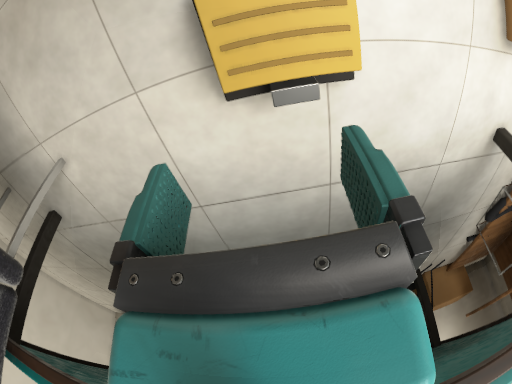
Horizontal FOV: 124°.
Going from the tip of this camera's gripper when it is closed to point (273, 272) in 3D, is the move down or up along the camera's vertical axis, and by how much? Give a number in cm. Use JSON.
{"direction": "down", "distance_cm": 3.4}

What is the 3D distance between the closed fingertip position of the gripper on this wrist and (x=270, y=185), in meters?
0.700

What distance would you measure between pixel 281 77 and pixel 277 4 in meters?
0.141

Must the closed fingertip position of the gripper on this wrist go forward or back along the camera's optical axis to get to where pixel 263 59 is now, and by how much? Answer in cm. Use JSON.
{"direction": "forward", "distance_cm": 25.3}

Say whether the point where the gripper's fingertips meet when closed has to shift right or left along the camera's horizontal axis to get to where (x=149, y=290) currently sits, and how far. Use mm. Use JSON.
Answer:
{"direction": "left", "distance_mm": 34}

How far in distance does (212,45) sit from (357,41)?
0.267 meters

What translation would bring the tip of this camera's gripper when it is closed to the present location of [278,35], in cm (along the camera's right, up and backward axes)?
(3.9, 26.0, -21.7)

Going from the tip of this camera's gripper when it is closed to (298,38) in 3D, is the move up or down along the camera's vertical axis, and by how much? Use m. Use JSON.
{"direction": "up", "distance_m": 0.260}

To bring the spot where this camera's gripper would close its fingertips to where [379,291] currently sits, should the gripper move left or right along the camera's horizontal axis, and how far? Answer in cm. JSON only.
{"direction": "right", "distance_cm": 3.2}

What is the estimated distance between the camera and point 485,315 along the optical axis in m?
1.477

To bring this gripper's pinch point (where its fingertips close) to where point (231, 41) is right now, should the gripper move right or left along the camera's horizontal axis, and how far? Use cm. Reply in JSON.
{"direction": "left", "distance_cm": 4.4}

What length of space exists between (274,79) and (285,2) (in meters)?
0.150

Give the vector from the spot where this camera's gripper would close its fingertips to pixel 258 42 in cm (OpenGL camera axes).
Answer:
(0.4, 25.0, -22.7)

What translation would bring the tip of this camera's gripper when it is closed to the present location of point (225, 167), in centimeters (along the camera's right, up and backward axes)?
(-10.0, 6.7, -63.0)

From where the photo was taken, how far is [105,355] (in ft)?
6.856

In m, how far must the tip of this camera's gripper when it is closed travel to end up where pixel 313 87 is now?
0.380

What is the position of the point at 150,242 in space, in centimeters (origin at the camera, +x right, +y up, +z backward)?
(-4.7, -2.3, -9.7)

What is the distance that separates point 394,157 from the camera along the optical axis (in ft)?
2.423

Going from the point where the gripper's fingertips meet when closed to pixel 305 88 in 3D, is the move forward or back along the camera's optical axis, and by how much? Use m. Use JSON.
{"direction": "forward", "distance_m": 0.306}

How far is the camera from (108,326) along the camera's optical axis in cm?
235.1
